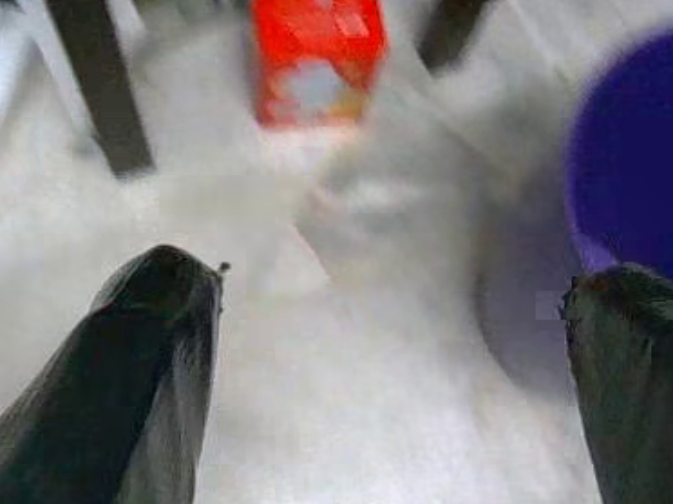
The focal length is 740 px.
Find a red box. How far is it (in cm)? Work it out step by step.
Position in the image: (319, 26)
Edge pixels: (255, 39), (383, 31)
Size in the image = √((383 − 255)² + (39 − 31)²) = 128 px
Real size ≈ 11.3 cm
Distance from the camera = focal length × real size ÷ size in the image = 740 × 11.3 ÷ 128 = 65.3 cm
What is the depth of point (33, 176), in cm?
69.1
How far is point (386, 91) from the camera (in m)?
0.770
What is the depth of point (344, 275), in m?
0.710
